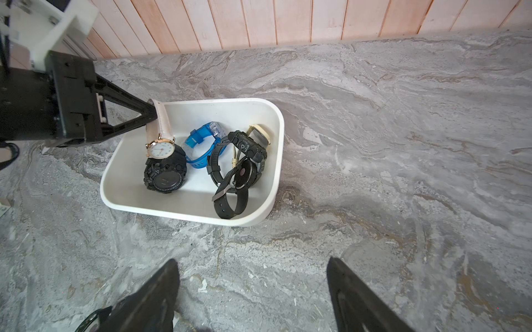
Input: Give me the fingertip distance to the chunky black watch seen at <165, 172>. No need to be exact.
Output: 0.22 m.
Input: How much do the fingers need to go left or right to get in line with the blue watch seen at <211, 129>? No need to be exact.
Output: Left by 0.07 m.
Input: Along the approach direction, how far is the white storage box seen at <187, 204> past the fingertips? No need to be exact.
Output: 0.16 m.
Input: The white storage box seen at <187, 204>, relative to the gripper: left side or right side?
Output: Left.
